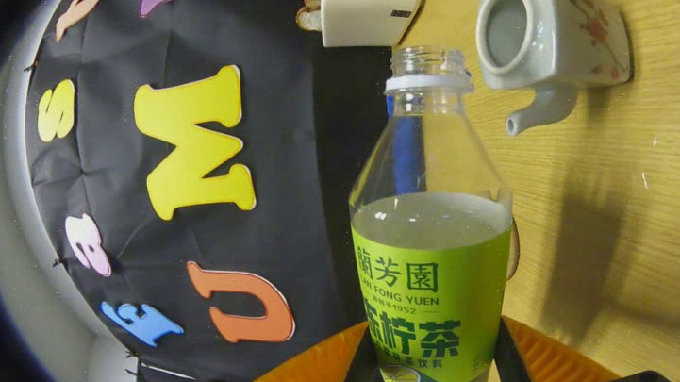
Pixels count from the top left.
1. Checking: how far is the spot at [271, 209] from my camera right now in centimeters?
Seen from the camera, the spot at [271, 209] lies at a depth of 64.3 cm.
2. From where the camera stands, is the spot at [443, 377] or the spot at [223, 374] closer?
Out of the spot at [443, 377] and the spot at [223, 374], closest to the camera is the spot at [443, 377].
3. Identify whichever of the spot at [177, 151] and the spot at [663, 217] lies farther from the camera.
Between the spot at [177, 151] and the spot at [663, 217], the one lying at greater depth is the spot at [177, 151].
